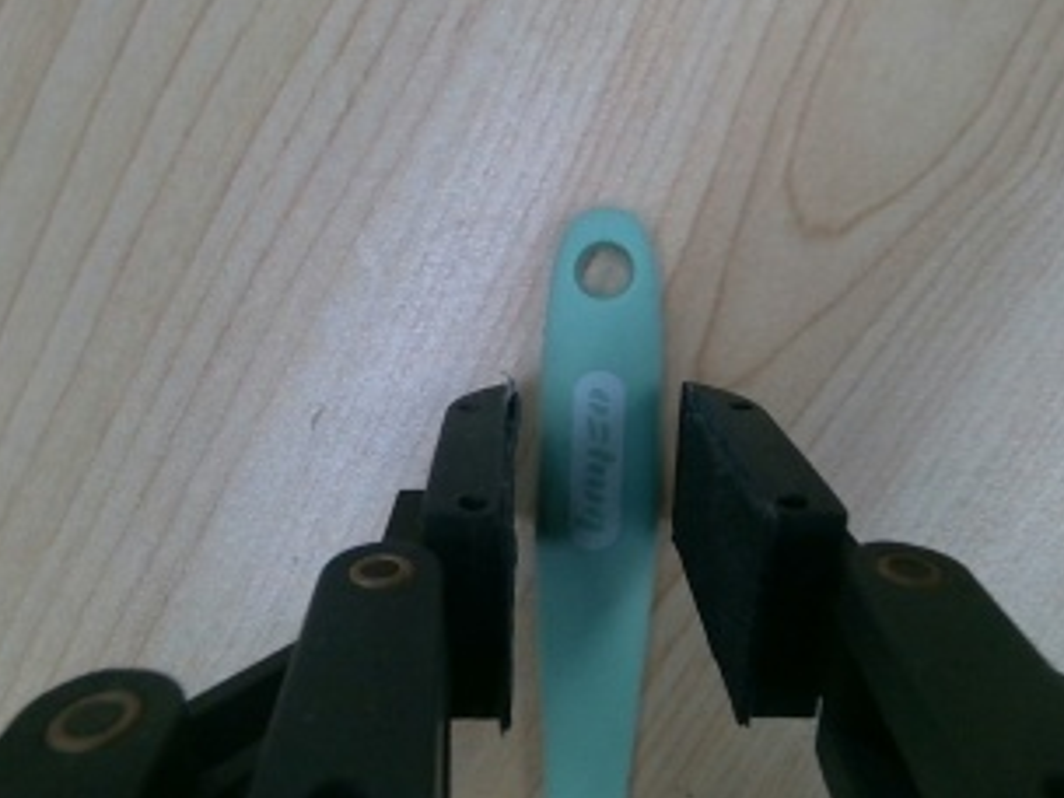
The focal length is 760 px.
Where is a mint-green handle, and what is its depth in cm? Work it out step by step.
Position in the image: (603, 334)
Edge pixels: (540, 518), (656, 518)
Apparent size = 656 - 540 = 116 px
True size: about 1.4 cm
Depth = focal length * true size / apparent size = 760 * 1.4 / 116 = 9.2 cm
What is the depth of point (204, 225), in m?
0.115
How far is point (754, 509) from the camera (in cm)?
7.3
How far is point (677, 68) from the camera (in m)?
0.106
